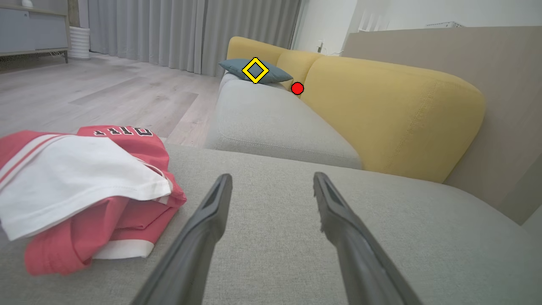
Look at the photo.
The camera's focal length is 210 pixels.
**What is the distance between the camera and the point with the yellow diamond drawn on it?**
roughly 1.64 m

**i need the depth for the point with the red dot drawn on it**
roughly 1.74 m

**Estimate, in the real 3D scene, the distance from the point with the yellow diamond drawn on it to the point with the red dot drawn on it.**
roughly 0.38 m

